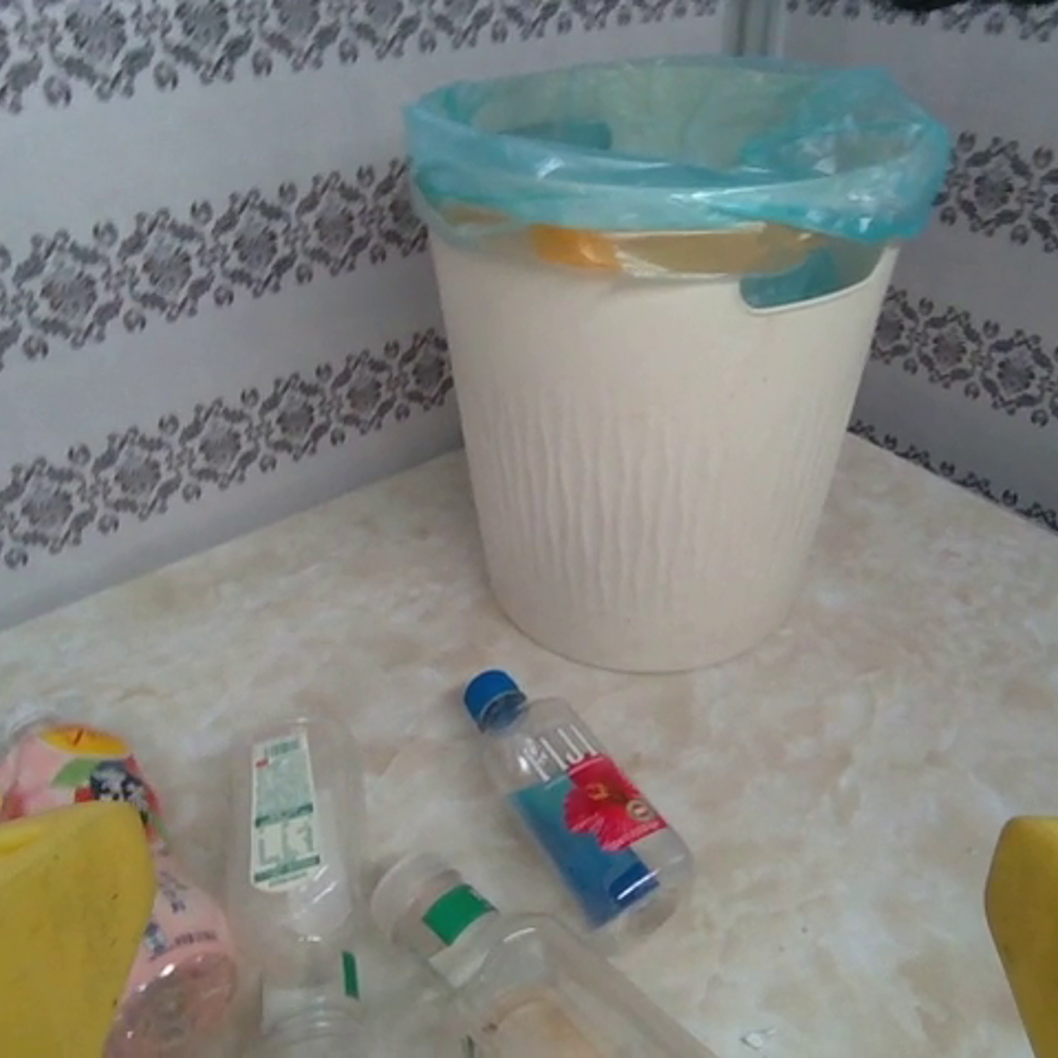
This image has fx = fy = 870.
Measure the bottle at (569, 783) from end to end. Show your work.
True span ~ 16.0 cm
Edges: (493, 671), (662, 921)
Span in the image = sqrt((662 - 493)**2 + (921 - 671)**2) = 302 px
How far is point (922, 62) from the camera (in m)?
0.66
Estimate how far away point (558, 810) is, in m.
0.40
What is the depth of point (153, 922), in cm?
34.6
